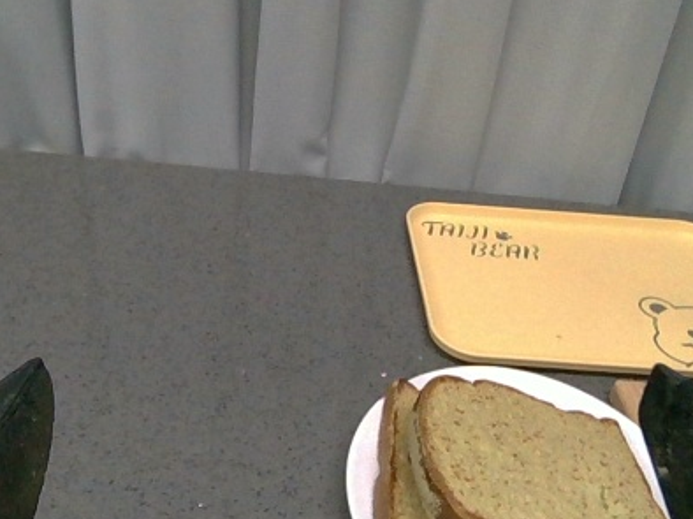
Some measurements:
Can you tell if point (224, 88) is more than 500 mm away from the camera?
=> yes
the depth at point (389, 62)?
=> around 696 mm
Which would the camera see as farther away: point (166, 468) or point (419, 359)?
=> point (419, 359)
